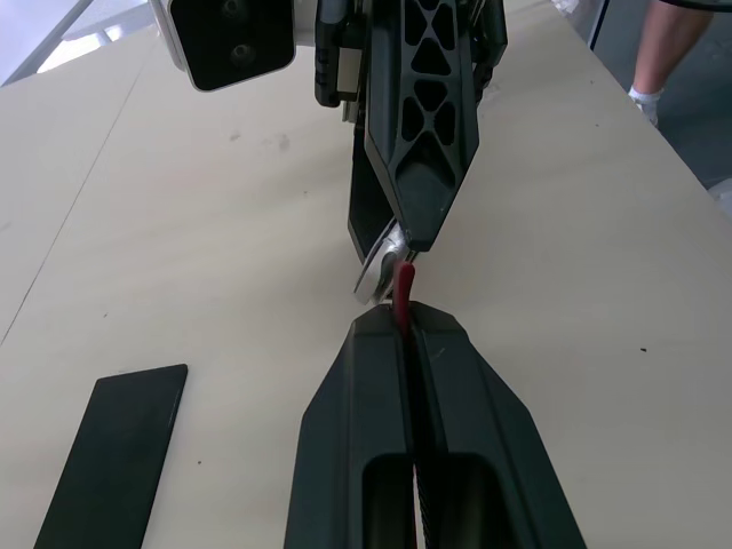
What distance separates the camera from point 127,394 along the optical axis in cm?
24.3

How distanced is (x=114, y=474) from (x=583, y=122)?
312mm

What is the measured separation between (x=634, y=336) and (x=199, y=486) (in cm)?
19.4

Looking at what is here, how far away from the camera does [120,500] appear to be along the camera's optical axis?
20.3cm

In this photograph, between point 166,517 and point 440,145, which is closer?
point 440,145

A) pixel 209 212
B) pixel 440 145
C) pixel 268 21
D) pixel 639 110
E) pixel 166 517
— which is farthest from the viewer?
pixel 209 212

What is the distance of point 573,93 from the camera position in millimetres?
279

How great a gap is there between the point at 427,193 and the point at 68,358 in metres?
0.278

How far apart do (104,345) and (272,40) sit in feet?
0.714

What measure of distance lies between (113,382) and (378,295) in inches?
8.15

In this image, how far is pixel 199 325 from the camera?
0.260 meters

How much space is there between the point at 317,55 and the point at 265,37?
1.01 inches

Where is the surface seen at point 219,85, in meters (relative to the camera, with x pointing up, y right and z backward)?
(0.069, -0.052, -0.161)

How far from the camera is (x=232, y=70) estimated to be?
0.518 feet

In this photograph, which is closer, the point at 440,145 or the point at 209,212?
the point at 440,145

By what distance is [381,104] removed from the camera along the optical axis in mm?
111

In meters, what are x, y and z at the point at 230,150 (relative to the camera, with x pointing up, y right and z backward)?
(0.103, -0.111, -0.370)

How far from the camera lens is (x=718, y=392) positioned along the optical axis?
0.511 ft

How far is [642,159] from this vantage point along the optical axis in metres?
0.230

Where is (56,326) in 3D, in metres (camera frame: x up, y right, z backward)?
(-0.035, -0.212, -0.307)

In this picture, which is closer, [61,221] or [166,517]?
[166,517]

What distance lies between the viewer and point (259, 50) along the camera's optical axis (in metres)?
0.156

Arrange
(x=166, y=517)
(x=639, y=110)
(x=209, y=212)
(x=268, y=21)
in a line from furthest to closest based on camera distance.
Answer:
(x=209, y=212) → (x=639, y=110) → (x=166, y=517) → (x=268, y=21)
